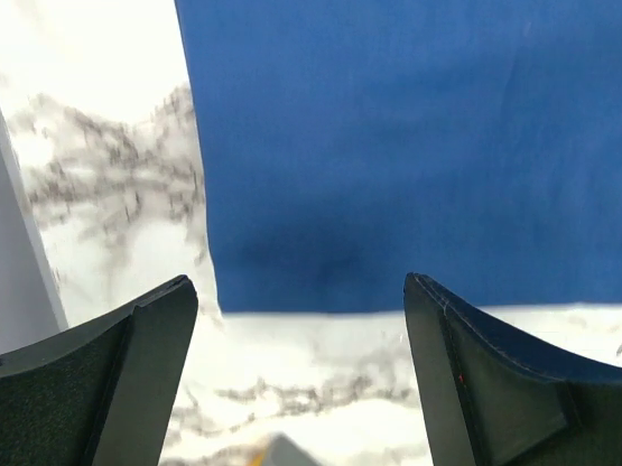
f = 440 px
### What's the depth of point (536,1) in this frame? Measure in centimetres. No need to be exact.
About 15 cm from the camera.

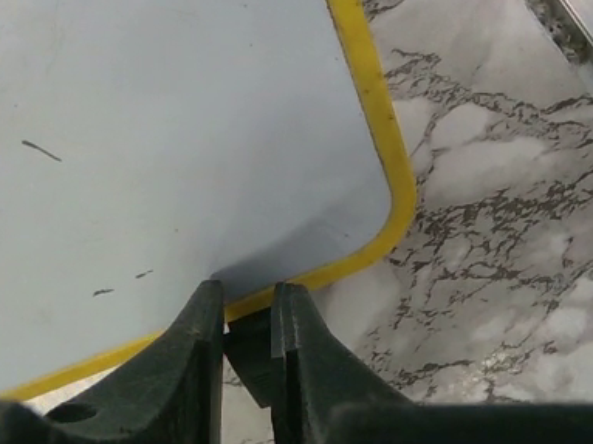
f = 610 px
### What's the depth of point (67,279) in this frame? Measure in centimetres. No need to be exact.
About 17 cm from the camera.

